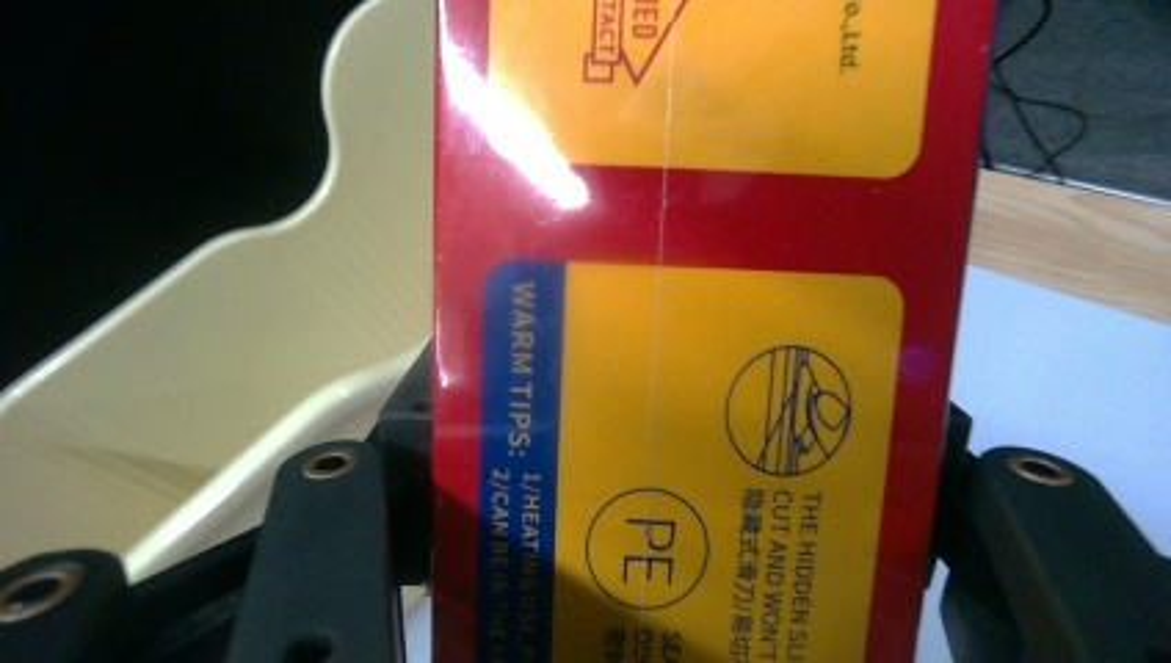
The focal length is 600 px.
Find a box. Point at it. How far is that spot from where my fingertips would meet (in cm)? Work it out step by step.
Where the fingertips would meet: at (631, 377), depth ≈ 11.2 cm
Box: at (705, 332), depth ≈ 6.7 cm
Ahead = object depth − fingertip depth = 6.7 − 11.2 = -4.5 cm
Right of the fingertips ≈ 0.5 cm
Down from the fingertips ≈ -0.8 cm
Total distance = √(ahead² + right² + down²) = √((-4.5)² + 0.5² + (-0.8)²) = 4.6 cm
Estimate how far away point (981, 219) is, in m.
0.344
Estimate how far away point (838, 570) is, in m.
0.071
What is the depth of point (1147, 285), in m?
0.289
